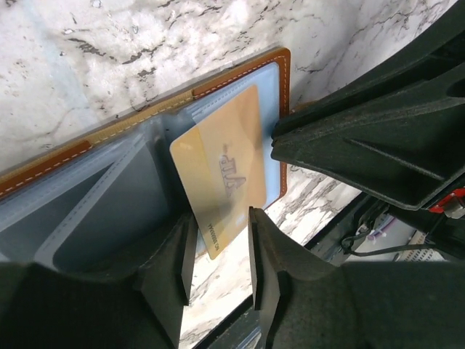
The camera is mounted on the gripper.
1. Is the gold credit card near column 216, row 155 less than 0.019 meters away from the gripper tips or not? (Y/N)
N
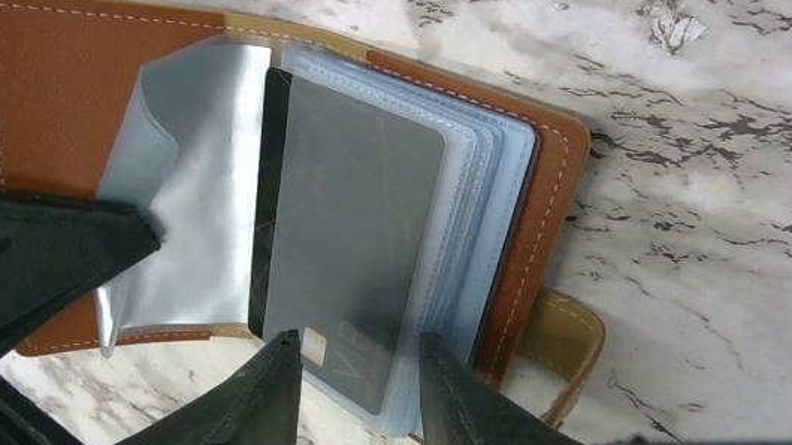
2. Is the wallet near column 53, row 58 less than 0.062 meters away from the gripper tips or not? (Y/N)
N
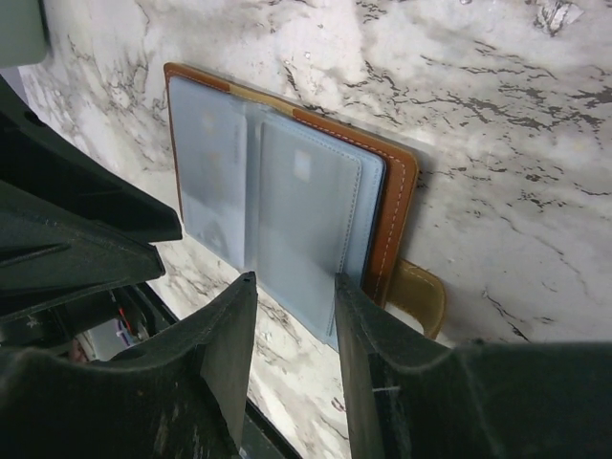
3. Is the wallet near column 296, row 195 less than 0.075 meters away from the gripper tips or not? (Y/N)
Y
